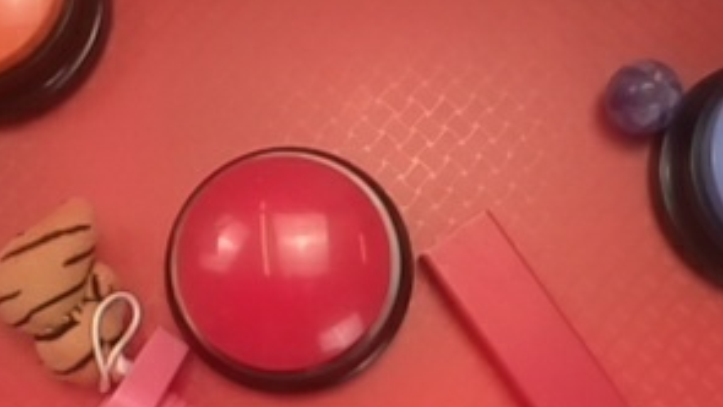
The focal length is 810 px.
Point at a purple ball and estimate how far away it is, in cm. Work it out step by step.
Position in the image: (645, 94)
Edges: (606, 99), (682, 99)
Apparent size = 682 - 606 = 76 px
Physical size: about 2.5 cm
Distance = focal length * physical size / apparent size = 810 * 2.5 / 76 = 26.6 cm
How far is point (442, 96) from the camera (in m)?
0.30
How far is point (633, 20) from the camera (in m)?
0.30
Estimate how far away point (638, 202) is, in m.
0.29
